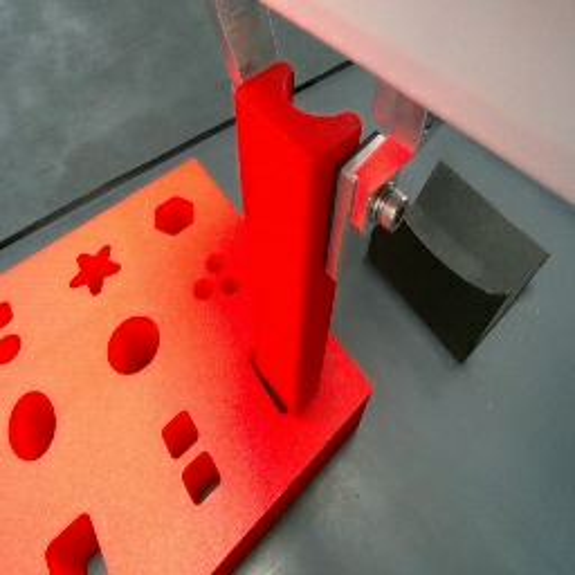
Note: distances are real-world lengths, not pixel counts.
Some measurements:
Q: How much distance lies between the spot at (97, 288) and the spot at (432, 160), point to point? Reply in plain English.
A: distance from the spot at (97, 288) to the spot at (432, 160) is roughly 14.7 in
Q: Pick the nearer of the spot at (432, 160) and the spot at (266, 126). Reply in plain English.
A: Measured from the camera, the closer of the spot at (432, 160) and the spot at (266, 126) is the spot at (266, 126).
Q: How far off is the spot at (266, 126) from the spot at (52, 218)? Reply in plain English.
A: Measured point to point, the spot at (52, 218) and the spot at (266, 126) are 13.3 in apart.
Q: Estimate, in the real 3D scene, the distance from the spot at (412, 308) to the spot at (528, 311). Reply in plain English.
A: The direct distance between the spot at (412, 308) and the spot at (528, 311) works out to 4.3 in.
